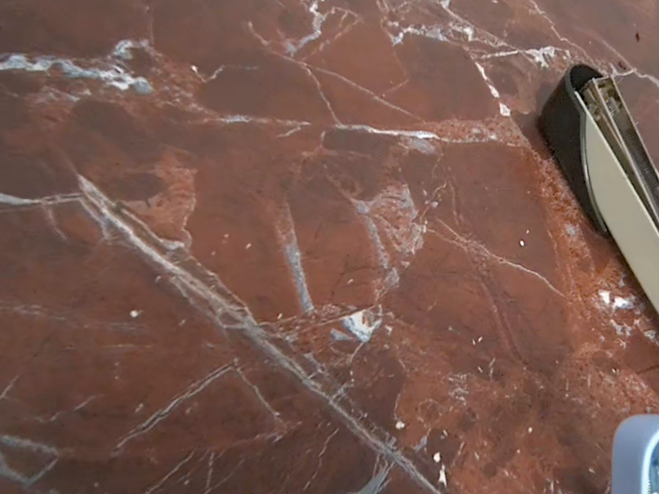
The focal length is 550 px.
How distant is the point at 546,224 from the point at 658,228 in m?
0.04

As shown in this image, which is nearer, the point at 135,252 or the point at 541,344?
the point at 135,252

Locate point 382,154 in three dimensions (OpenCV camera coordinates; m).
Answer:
(0.022, -0.033, 0.213)

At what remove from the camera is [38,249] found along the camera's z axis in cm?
17.0

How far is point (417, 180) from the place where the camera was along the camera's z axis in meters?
0.21

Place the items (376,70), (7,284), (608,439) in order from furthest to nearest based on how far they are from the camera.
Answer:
1. (376,70)
2. (608,439)
3. (7,284)

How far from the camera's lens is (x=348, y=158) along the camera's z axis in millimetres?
208

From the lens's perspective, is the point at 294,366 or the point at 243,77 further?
the point at 243,77

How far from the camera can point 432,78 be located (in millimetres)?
235

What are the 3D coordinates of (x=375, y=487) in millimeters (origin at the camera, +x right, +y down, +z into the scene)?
(14, 68, 162)

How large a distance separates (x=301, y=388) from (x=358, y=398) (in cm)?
1.8

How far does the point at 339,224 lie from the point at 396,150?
0.04m

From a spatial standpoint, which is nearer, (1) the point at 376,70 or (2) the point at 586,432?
(2) the point at 586,432

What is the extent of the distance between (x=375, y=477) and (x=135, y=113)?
0.432ft

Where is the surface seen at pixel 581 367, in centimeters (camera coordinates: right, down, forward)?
(9.7, 4.3, 19.6)

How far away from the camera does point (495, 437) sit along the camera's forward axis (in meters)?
0.18

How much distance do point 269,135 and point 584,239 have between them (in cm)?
13.4

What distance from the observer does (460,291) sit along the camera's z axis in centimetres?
19.6

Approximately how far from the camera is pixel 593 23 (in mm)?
285

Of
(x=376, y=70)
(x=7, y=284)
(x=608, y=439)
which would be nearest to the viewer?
(x=7, y=284)

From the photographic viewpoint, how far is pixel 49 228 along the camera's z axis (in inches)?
6.82

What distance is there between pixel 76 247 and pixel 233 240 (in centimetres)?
4.2

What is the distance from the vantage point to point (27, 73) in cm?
19.2
